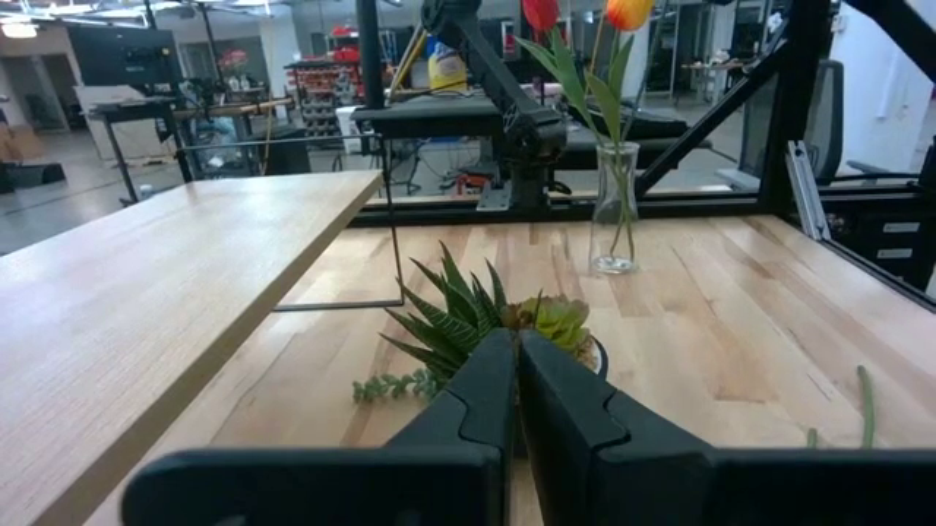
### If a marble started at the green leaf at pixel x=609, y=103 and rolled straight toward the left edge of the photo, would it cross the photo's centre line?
Yes

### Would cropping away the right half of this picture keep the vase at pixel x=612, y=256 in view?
No

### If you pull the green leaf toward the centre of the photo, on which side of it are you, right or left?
Left

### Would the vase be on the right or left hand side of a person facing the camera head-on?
Left

